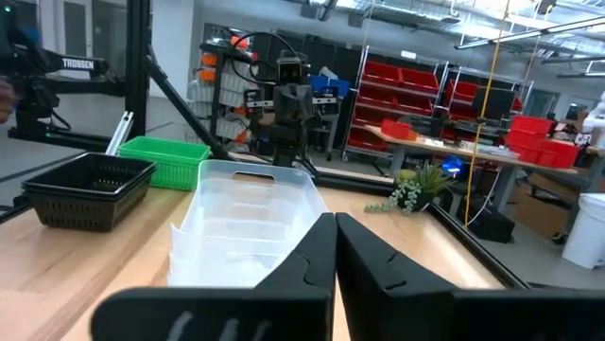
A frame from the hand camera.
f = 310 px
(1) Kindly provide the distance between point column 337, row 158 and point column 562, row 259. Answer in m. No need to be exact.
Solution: 2.6
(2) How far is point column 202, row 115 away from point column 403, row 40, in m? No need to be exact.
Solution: 3.2
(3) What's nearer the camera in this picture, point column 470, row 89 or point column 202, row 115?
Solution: point column 202, row 115
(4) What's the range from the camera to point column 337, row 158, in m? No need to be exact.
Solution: 4.2
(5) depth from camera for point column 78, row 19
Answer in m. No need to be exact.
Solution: 3.2
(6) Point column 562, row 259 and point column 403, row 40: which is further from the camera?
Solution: point column 403, row 40
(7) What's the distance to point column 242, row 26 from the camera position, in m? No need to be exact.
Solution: 4.2
